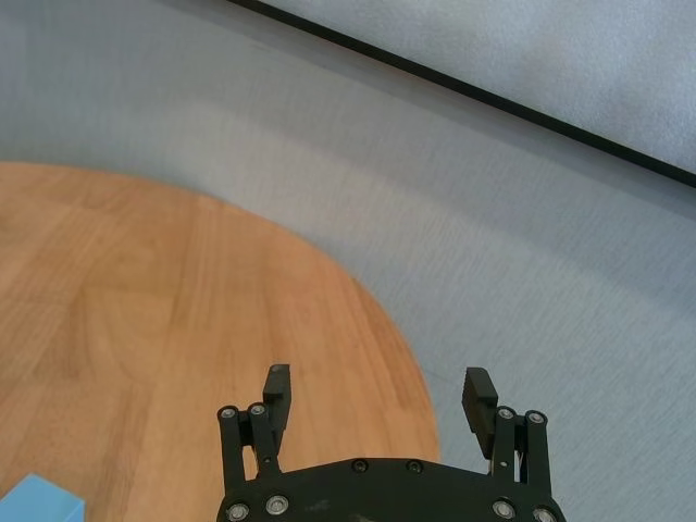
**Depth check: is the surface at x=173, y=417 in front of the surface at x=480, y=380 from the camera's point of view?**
No

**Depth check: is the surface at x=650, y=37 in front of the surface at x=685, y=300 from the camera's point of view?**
Yes

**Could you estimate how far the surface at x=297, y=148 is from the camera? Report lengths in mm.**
About 541 mm

